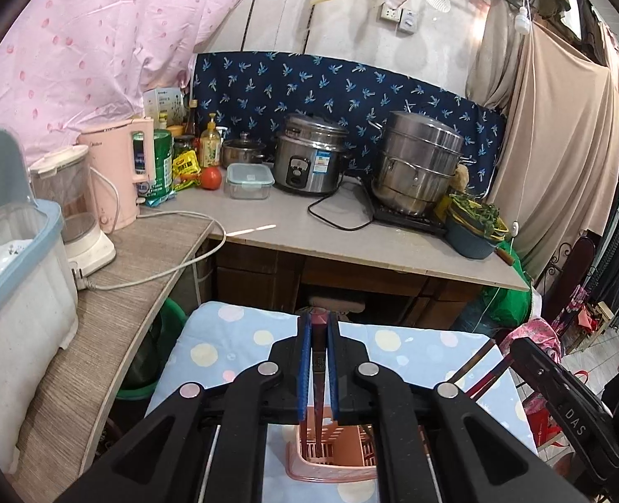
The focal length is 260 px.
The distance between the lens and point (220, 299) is 87.7 cm.
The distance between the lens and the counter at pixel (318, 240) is 65.3 cm.
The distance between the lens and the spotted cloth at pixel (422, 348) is 44.3 cm.
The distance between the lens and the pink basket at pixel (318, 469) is 16.0 cm.
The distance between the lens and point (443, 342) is 46.3 cm.
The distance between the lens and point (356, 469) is 15.5 cm.
